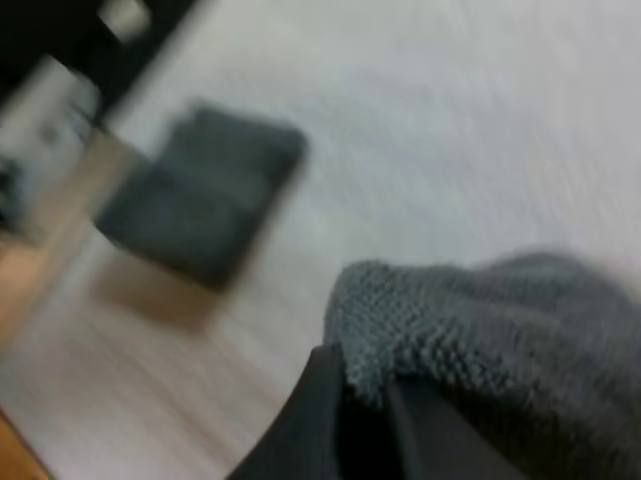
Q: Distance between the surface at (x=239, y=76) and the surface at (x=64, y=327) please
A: I get 25 cm.
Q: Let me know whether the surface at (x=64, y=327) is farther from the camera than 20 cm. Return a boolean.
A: True
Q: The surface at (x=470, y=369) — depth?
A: Roughly 10 cm from the viewpoint.
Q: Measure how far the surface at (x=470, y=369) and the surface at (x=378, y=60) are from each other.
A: Just about 39 cm.
